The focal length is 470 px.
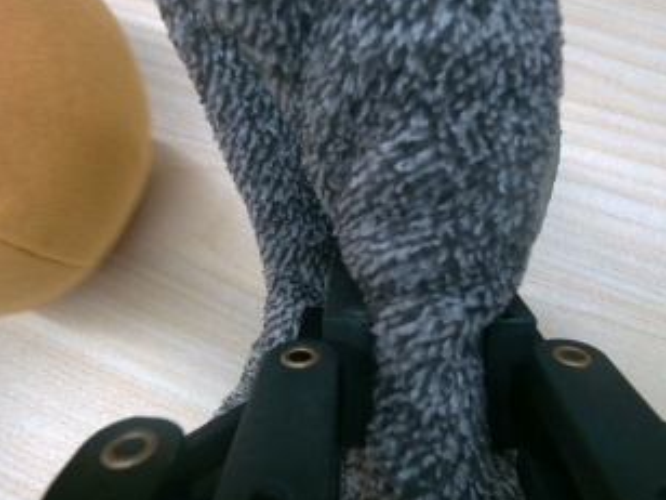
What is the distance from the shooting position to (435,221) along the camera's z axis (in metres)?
0.071

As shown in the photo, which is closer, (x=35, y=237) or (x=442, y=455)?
(x=442, y=455)

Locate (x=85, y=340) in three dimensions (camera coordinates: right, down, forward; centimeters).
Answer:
(-8.4, 3.1, 16.5)

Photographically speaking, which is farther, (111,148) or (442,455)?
(111,148)

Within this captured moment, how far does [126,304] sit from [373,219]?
0.408ft

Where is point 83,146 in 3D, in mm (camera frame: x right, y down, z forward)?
(-66, -27, 129)

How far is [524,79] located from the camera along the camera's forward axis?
6.3cm

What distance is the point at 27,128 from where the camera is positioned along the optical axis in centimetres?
12.0

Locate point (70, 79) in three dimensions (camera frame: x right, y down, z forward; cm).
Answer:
(-6.6, -4.4, 12.4)

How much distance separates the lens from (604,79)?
174mm

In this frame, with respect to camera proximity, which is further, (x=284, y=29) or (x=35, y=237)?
(x=35, y=237)

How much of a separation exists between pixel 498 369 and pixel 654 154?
0.138 metres

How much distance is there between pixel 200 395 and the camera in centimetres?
15.6

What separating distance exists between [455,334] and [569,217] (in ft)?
0.366

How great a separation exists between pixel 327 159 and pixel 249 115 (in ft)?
0.059

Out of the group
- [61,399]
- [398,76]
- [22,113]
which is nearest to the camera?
[398,76]

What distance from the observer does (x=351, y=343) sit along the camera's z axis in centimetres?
7.7

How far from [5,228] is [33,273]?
0.055 ft

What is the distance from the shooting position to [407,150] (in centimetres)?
6.8

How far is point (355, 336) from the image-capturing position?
3.01 inches

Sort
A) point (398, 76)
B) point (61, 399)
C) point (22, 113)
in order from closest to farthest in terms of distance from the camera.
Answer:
point (398, 76) → point (22, 113) → point (61, 399)

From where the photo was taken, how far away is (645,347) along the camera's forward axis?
14.4 cm

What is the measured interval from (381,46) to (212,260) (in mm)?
120
